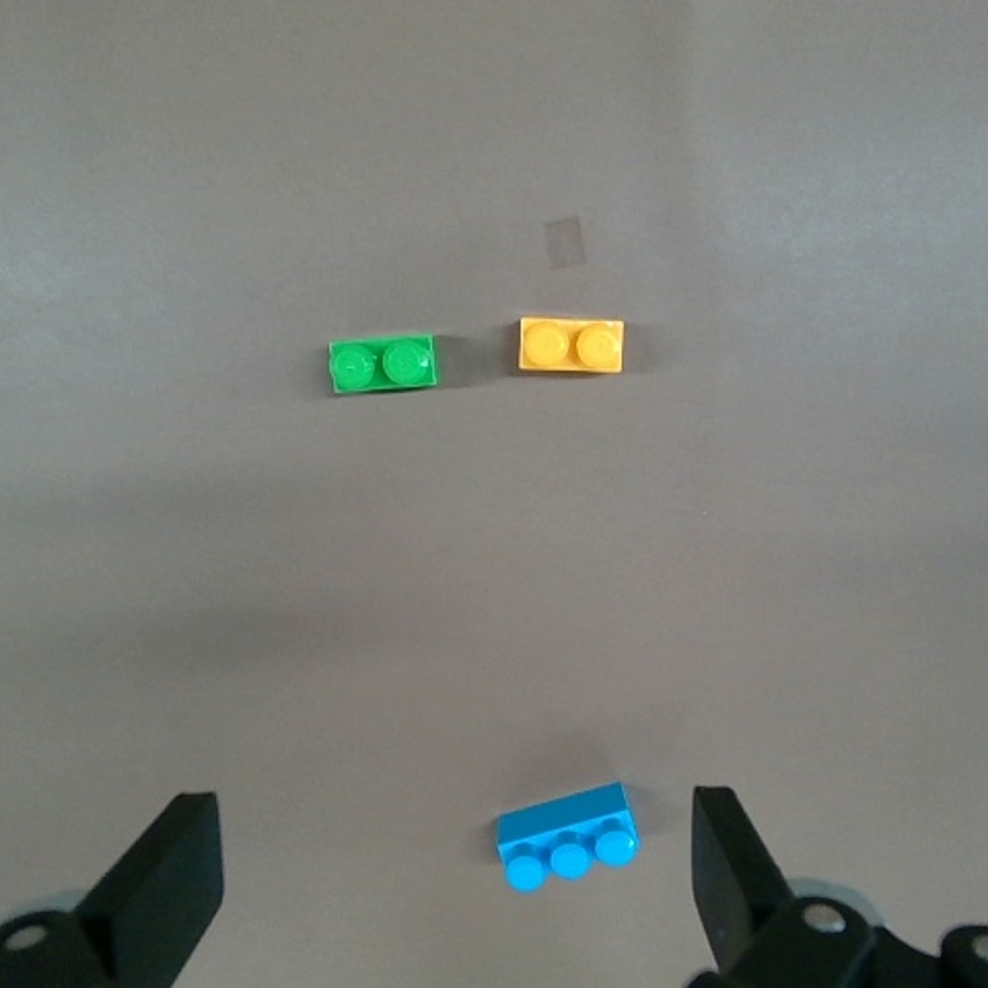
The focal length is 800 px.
Prompt: If you put the green brick at (383, 361) next to the blue brick at (560, 834) on a table, which would be longer?
[A] the green brick
[B] the blue brick
Response: [B] the blue brick

Prompt: Tell me whether the green brick at (383, 361) is left or right of the small yellow two-stud plastic block at (556, 344) in the image.
[A] left
[B] right
Response: [A] left

Prompt: Going by the photo, to move the green brick at (383, 361) to where the blue brick at (560, 834) is, would you go right or left?
[A] right
[B] left
Response: [A] right

Prompt: With fingers that open to 6cm, is the small yellow two-stud plastic block at (556, 344) too wide for the gripper to close around it?
[A] Yes
[B] No
Response: [B] No

Prompt: To head to the blue brick at (560, 834), should the green brick at (383, 361) move down or up in the image?
[A] down
[B] up
Response: [A] down

Prompt: In the image, should the small yellow two-stud plastic block at (556, 344) move up or down to reach the blue brick at (560, 834)?
[A] down
[B] up
Response: [A] down

